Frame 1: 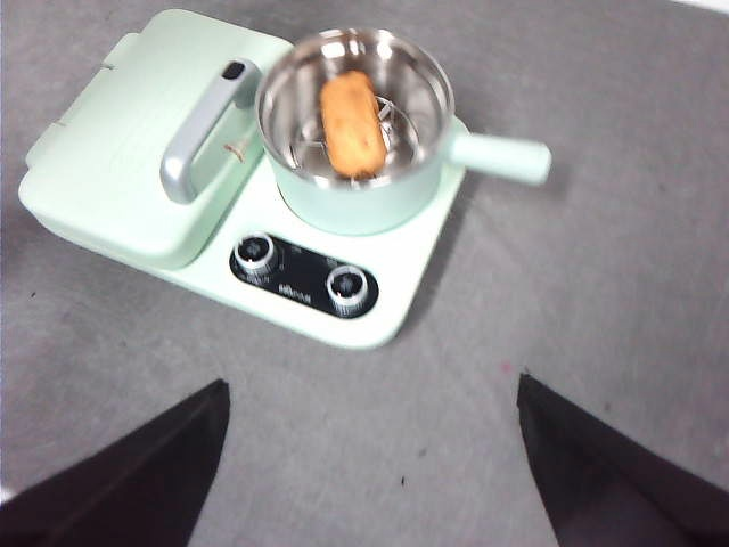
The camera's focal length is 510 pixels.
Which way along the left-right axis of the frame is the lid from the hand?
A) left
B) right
A
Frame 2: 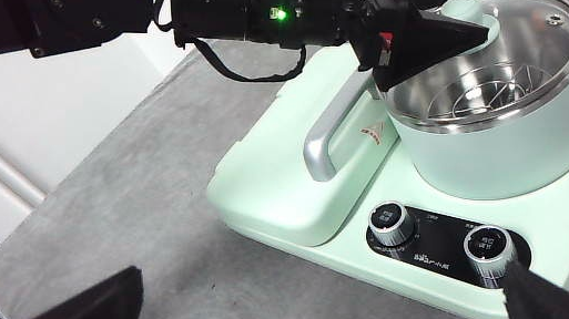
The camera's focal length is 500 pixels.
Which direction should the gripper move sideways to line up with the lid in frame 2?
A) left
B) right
B
